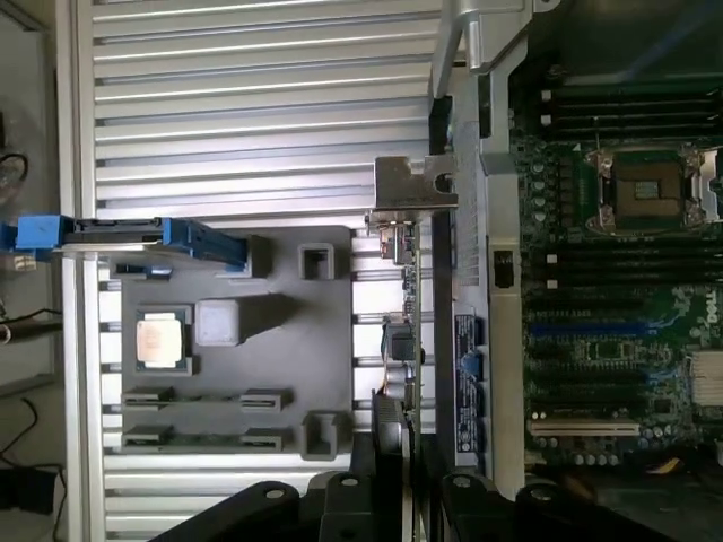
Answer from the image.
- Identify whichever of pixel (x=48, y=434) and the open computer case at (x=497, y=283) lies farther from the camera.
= pixel (x=48, y=434)
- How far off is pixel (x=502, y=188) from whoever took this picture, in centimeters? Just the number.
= 23.2
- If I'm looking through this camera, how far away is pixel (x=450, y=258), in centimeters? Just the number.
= 38.5
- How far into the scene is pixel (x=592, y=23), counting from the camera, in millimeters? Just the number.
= 279
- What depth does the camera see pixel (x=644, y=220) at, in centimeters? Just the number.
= 36.9
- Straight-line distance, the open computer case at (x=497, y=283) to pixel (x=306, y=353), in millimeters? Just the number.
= 223
